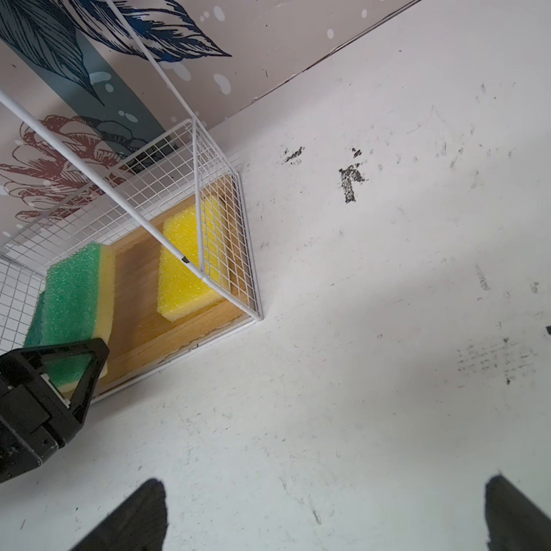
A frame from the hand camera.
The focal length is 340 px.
Operator: I need to line up with the yellow sponge at (186, 294). How far sideways?
Robot: 0.124 meters to the left
Operator: If the gripper moves 0.1 meters in the direction it points, is it still short of the yellow sponge at (186, 294), or not?
Robot: Yes
